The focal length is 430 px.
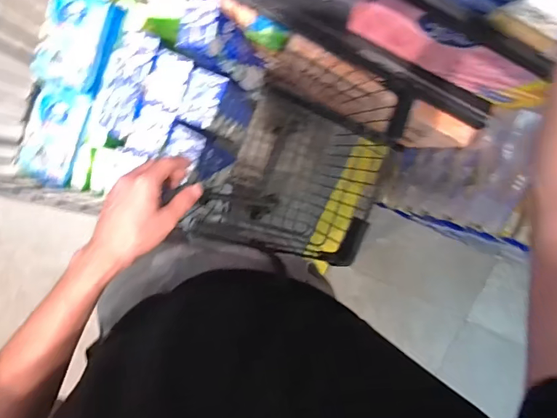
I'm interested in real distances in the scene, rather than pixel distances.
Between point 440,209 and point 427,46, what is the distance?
37.3 cm

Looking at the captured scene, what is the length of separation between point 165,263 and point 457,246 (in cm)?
107.7

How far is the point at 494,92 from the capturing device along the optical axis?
2.870 ft

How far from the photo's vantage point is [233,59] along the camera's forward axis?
2.328 ft

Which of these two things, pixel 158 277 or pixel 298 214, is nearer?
pixel 158 277

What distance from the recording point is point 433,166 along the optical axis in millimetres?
1124

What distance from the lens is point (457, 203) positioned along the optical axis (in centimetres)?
98.2

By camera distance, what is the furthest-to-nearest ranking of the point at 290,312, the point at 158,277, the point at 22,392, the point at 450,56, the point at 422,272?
the point at 422,272, the point at 450,56, the point at 158,277, the point at 290,312, the point at 22,392

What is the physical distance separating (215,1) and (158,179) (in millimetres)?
316

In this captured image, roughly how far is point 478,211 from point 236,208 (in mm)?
646

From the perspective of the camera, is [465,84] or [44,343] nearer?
[44,343]

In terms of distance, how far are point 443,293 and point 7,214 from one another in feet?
4.61

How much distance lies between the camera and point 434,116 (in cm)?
100.5

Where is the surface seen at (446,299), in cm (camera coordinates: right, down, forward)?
(53.8, 29.2, 146.1)

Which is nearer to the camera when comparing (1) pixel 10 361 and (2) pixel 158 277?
(1) pixel 10 361

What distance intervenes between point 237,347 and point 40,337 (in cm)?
17.3

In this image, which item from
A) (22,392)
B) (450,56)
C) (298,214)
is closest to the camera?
(22,392)

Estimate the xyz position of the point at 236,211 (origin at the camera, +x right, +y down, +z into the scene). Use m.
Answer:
(-0.129, 0.008, 1.268)

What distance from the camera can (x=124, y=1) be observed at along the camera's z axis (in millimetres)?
633

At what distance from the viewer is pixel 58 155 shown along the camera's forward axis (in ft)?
2.08

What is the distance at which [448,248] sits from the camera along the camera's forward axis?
1.43 meters

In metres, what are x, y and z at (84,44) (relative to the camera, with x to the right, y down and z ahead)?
(-0.277, -0.235, 0.578)

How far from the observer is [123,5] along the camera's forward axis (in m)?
0.63
